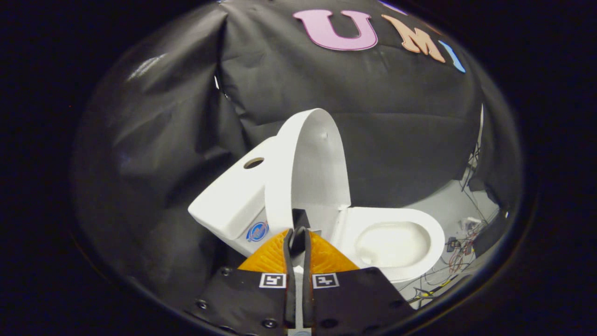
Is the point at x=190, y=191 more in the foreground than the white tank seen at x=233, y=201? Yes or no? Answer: no
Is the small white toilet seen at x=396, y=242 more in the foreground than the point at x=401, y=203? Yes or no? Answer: yes
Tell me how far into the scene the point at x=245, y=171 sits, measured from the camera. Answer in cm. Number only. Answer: 29.6
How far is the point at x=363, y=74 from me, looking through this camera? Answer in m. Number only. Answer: 0.424
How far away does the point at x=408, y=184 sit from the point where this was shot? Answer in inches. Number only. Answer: 30.0
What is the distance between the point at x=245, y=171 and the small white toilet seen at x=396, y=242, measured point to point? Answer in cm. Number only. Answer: 56.9
